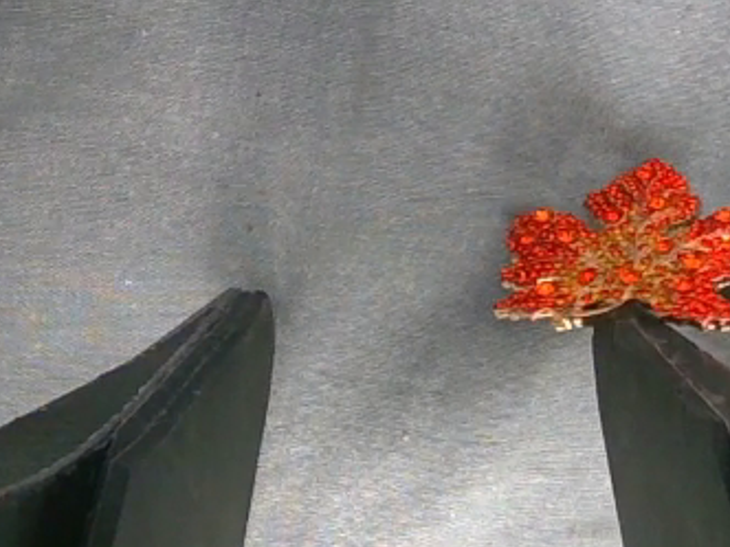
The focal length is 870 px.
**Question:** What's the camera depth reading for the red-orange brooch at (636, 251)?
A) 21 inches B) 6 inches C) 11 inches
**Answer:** B

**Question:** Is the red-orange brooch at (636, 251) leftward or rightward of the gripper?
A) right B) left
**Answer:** A

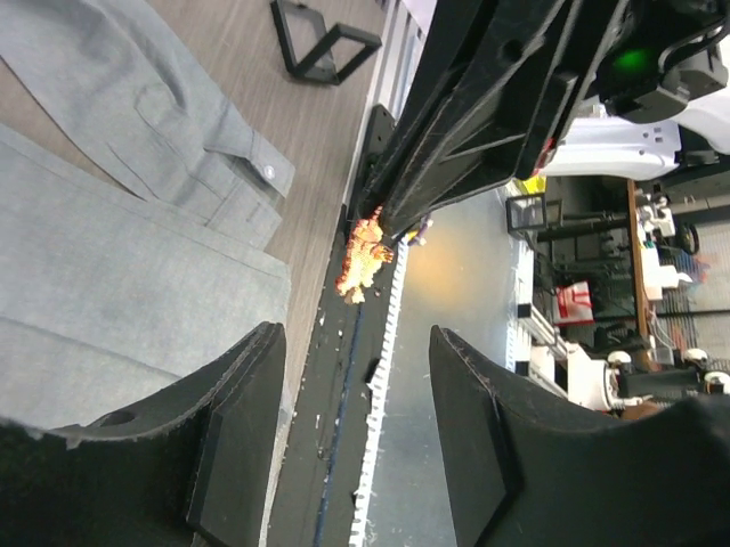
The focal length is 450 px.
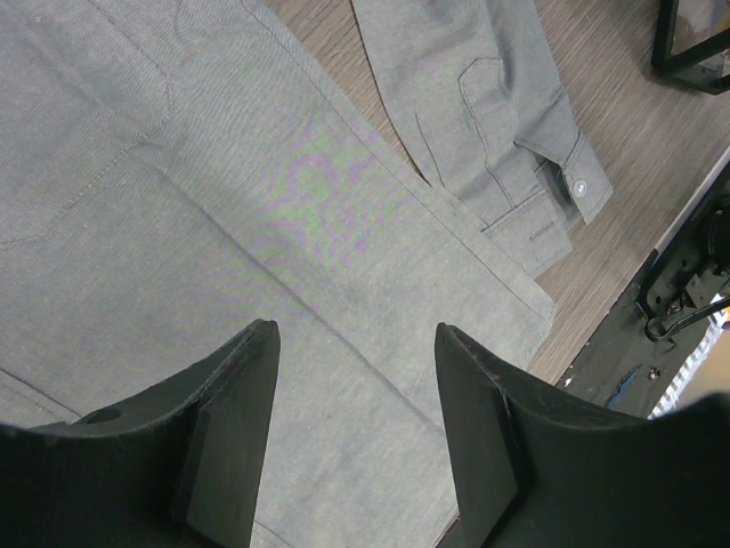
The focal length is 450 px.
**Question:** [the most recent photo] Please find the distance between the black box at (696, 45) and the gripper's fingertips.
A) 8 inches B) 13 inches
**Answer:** B

